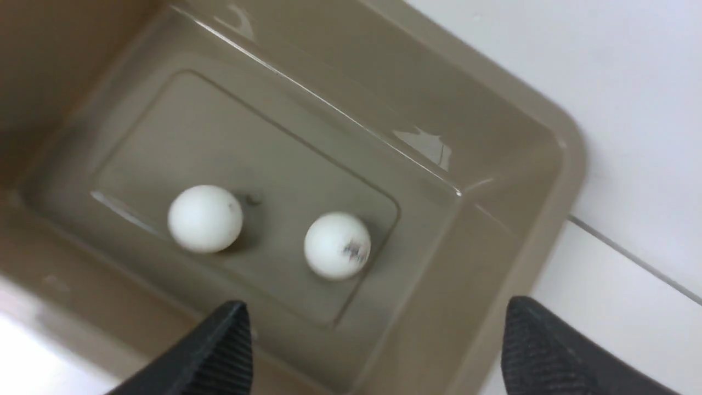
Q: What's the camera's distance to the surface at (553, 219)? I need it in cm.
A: 26.8 cm from the camera.
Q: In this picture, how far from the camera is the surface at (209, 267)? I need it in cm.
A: Roughly 31.7 cm.
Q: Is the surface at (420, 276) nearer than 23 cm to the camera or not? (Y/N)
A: N.
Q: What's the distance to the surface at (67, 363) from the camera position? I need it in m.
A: It's about 0.291 m away.
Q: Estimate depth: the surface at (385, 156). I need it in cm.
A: That's 35.4 cm.
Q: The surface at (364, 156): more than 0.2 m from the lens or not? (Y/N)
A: Y.
